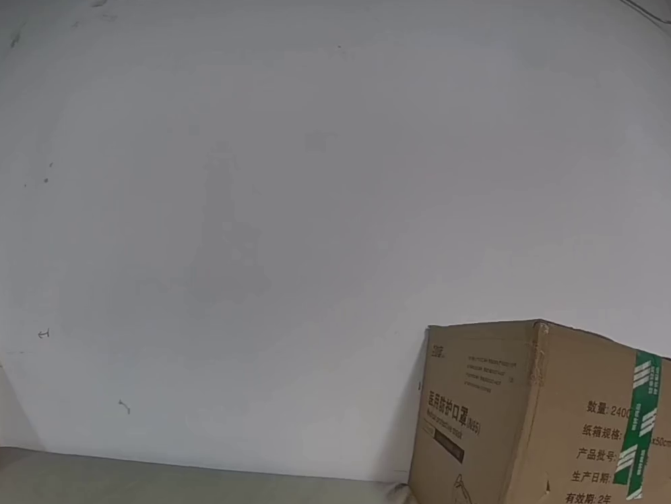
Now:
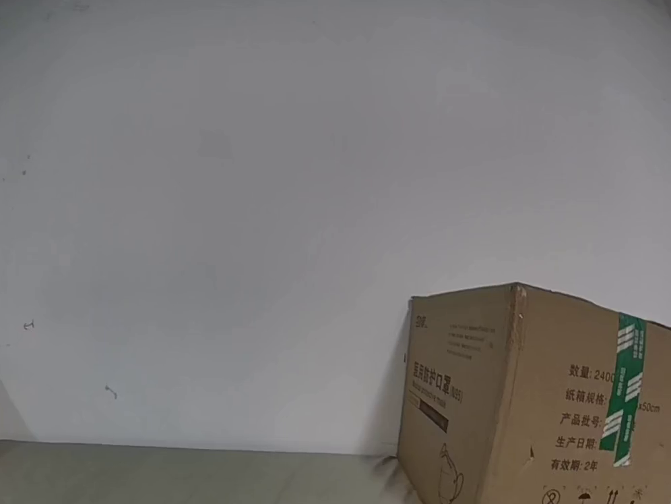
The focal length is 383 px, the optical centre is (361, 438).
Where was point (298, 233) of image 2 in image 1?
[319, 258]
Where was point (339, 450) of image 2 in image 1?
[351, 475]
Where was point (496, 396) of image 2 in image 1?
[515, 430]
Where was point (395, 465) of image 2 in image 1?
[407, 493]
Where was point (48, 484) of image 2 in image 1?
[58, 495]
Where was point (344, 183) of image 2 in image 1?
[366, 210]
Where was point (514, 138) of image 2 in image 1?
[533, 170]
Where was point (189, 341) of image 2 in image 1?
[206, 360]
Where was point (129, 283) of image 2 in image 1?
[148, 298]
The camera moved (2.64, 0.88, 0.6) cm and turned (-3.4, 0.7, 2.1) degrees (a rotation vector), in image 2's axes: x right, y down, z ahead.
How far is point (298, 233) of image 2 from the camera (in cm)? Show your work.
Match in image 1: (319, 258)
Lens distortion: too large to triangulate
Depth ≈ 97.9 cm
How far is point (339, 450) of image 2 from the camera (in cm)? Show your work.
Match in image 1: (351, 475)
Lens distortion: small
Without the rotation = (351, 475) rotated by (3.4, -0.7, -2.1) degrees = (347, 453)
Shift in x = 347 - 339 = 8 px, too small to triangulate
Depth ≈ 119.8 cm
